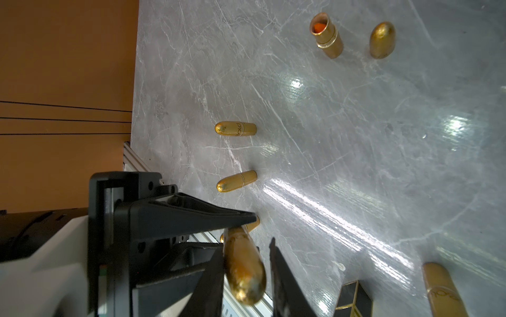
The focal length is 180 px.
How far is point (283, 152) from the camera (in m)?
0.245
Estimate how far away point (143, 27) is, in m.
0.461
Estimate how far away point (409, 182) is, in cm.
16.7
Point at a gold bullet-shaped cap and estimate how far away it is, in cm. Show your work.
Position in the image: (382, 41)
Edges: (369, 39), (395, 40)
Apparent size = sqrt((395 - 369)**2 + (40 - 39)**2) = 26 px
Actual size ~ 2.1 cm
Depth = focal length * actual size / apparent size = 180 * 2.1 / 26 = 14.5 cm
